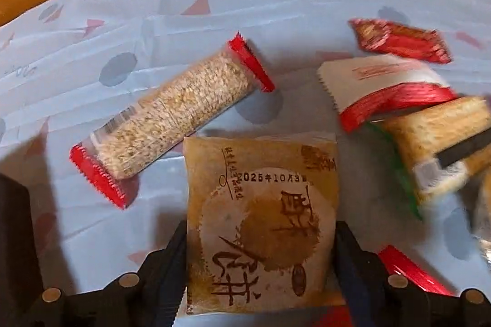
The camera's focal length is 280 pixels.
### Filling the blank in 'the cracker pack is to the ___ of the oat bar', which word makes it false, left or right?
left

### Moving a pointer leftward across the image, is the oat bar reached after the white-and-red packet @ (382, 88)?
yes

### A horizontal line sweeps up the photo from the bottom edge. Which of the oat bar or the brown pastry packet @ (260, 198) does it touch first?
the brown pastry packet

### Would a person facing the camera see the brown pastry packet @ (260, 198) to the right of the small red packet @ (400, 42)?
yes

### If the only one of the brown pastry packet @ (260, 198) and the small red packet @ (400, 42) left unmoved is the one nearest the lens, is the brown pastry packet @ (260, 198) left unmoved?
yes

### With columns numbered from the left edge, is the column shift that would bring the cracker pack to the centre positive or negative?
negative

